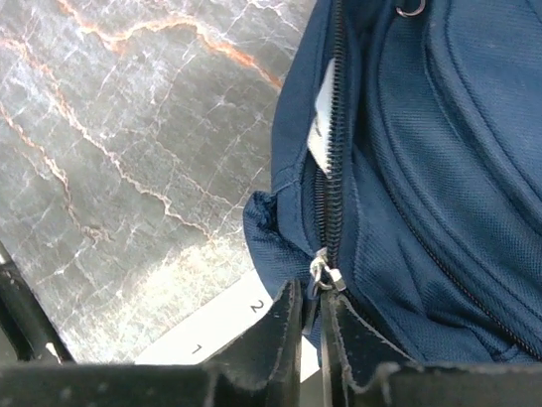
aim check on the main zipper at (332, 149), tolerance 4.9 cm
Return a boolean.
True
how far ahead along the gripper direction is the main zipper at (332, 149)
Roughly is fine.
4 cm in the pointing direction.
